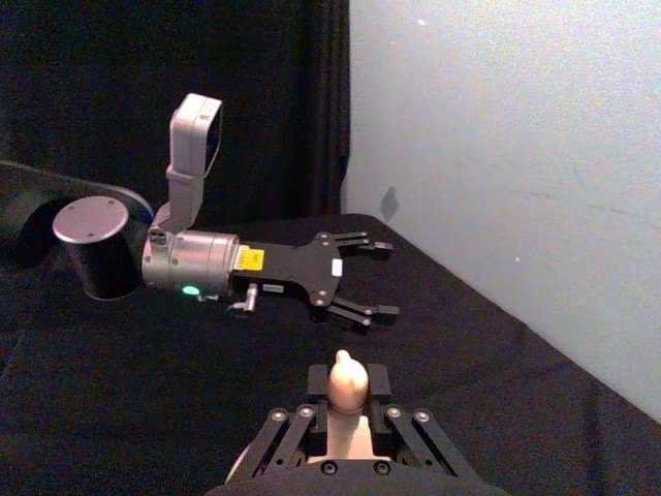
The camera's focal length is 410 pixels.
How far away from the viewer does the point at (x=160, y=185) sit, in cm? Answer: I'd estimate 89.3cm.
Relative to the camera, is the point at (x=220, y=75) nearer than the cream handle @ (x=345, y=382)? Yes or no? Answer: No.
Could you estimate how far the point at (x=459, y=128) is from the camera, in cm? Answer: 60.2cm, roughly.
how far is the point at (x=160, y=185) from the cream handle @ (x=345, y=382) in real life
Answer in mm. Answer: Close to 855mm.
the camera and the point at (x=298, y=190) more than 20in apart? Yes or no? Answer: Yes.
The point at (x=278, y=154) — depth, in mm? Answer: About 961mm.
